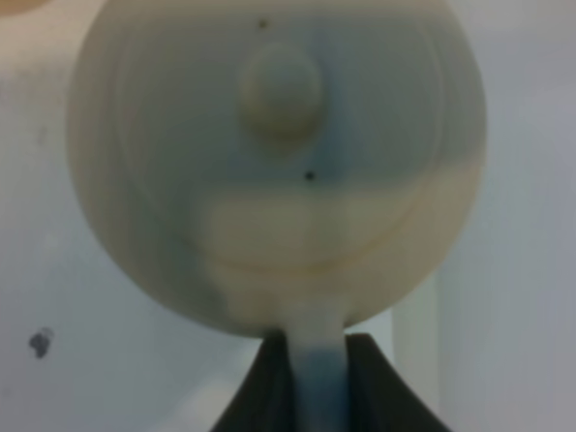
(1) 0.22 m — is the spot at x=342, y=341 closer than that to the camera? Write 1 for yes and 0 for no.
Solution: 1
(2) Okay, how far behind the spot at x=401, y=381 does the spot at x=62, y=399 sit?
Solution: The spot at x=62, y=399 sits deeper in the scene than the spot at x=401, y=381, by 0.105 m.
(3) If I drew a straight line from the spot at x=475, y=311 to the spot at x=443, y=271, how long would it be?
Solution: Measured point to point, the spot at x=475, y=311 and the spot at x=443, y=271 are 0.028 m apart.
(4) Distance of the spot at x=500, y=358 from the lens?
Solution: The distance from the camera to the spot at x=500, y=358 is 0.333 m.
